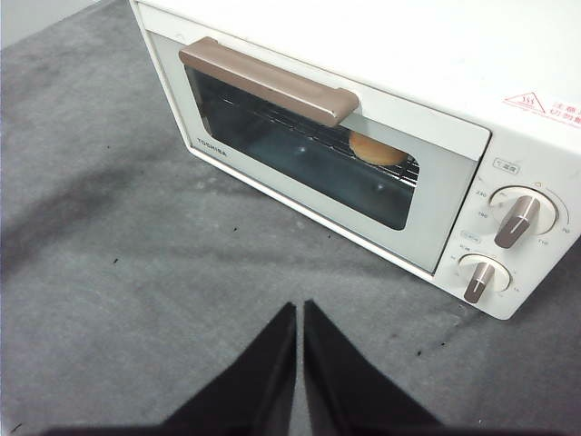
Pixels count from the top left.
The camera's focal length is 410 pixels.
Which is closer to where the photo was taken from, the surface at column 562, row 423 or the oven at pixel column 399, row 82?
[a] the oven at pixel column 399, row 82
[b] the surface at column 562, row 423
a

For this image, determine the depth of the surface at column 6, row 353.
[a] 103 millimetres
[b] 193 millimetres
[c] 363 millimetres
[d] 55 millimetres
c

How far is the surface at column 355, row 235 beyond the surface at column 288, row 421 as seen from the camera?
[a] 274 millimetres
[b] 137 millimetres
a

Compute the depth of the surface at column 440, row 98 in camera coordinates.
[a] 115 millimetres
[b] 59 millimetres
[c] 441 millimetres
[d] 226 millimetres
d

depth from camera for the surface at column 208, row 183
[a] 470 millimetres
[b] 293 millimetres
a

